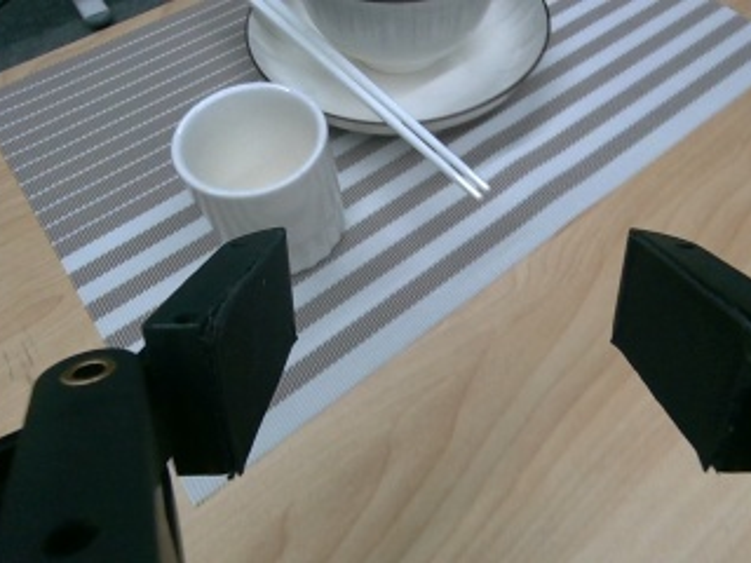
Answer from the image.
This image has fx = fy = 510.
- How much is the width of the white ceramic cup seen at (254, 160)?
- 6.0cm
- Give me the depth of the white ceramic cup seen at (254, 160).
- 24.1cm
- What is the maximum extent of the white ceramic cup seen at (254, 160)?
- 8.5cm
